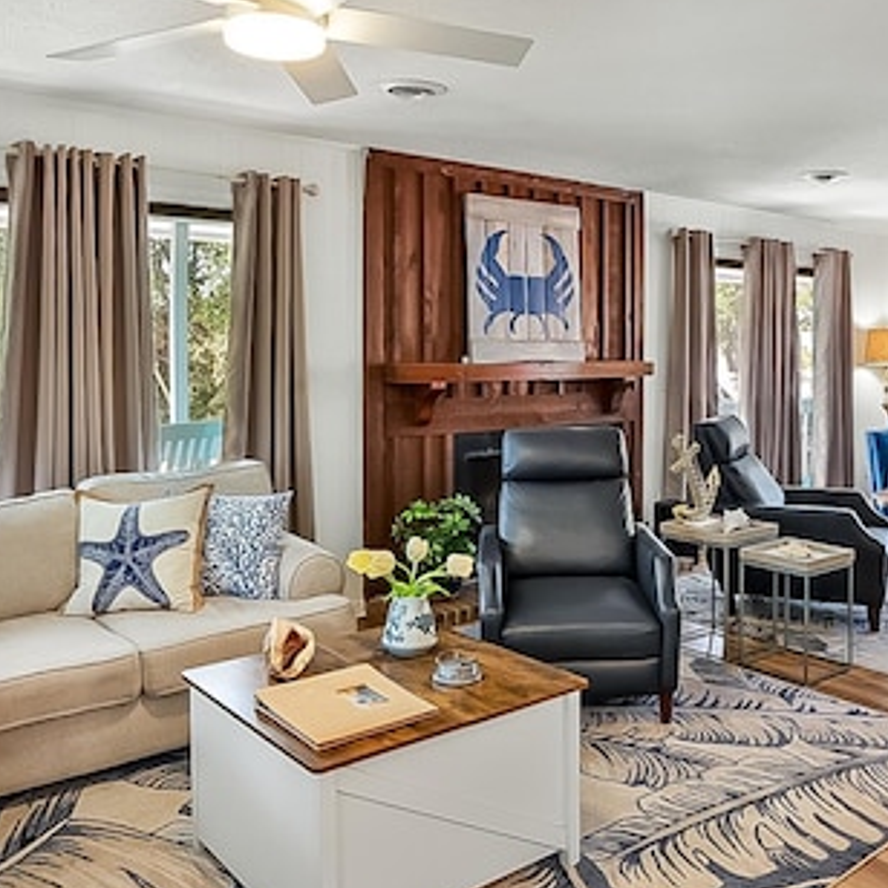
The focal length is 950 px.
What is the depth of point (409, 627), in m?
2.80
